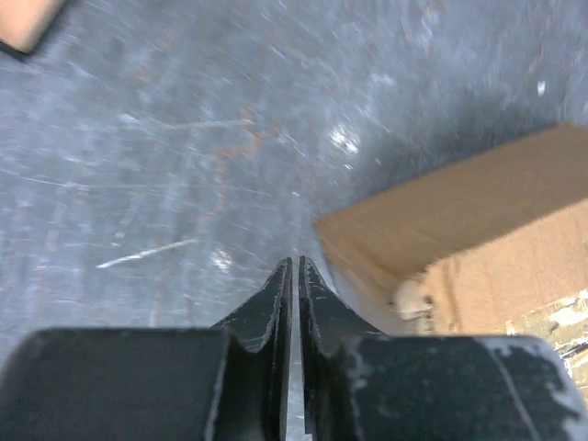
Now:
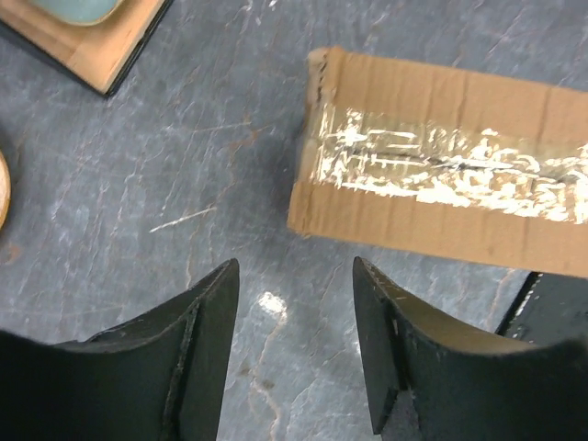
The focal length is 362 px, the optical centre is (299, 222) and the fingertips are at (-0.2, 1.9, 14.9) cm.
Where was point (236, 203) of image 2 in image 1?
[225, 235]
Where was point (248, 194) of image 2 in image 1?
[243, 223]
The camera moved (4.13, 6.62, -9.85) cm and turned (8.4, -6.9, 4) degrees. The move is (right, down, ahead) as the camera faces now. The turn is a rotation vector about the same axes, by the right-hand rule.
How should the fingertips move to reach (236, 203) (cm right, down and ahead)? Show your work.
Same point in image 1: (225, 235)
Lens distortion: small
Without the rotation = (225, 235) rotated by (-8.4, 6.9, -4) degrees = (272, 292)
Parallax in y = 292 - 203 = 89 px
Pixels from centre = 292 - 222 = 70 px
Depth = (focal length * move down - pixels from centre * move ahead) / parallax = (362 * 6.62 - 70 * (-9.85)) / 89 = (2396.44 - (-689.5)) / 89 = 3085.94 / 89 = 34.7 cm
Right of the camera = (x - centre x) * depth / focal length = (236 - 299) * 34.7 / 362 = -6.0 cm
Down from the camera = (y - centre y) * depth / focal length = (203 - 222) * 34.7 / 362 = -1.8 cm
Offset = (right, down, depth) - fingertips = (-6.0, -1.8, 34.7) - (-0.2, 1.9, 14.9) = (-5.8, -3.7, 19.8) cm
Between the fingers? no
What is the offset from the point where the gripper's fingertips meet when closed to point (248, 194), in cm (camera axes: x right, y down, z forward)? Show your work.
Same point in image 1: (243, 223)
Lens distortion: small
Without the rotation = (243, 223) rotated by (-8.4, 6.9, -4) degrees = (289, 279)
Parallax in y = 279 - 194 = 85 px
Pixels from centre = 279 - 222 = 57 px
Depth = (focal length * move down - pixels from centre * move ahead) / parallax = (362 * 6.62 - 57 * (-9.85)) / 85 = (2396.44 - (-561.45)) / 85 = 2957.89 / 85 = 34.8 cm
Right of the camera = (x - centre x) * depth / focal length = (248 - 299) * 34.8 / 362 = -4.9 cm
Down from the camera = (y - centre y) * depth / focal length = (194 - 222) * 34.8 / 362 = -2.7 cm
Offset = (right, down, depth) - fingertips = (-4.9, -2.7, 34.8) - (-0.2, 1.9, 14.9) = (-4.7, -4.6, 19.9) cm
Between the fingers? no
